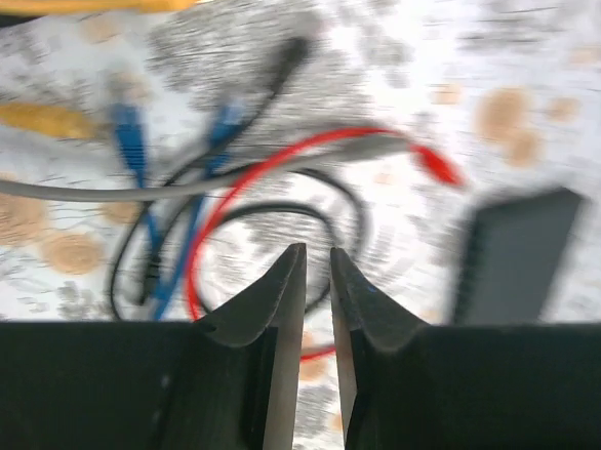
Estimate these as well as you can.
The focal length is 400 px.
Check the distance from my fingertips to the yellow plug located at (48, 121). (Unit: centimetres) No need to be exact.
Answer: Distance is 14 cm.
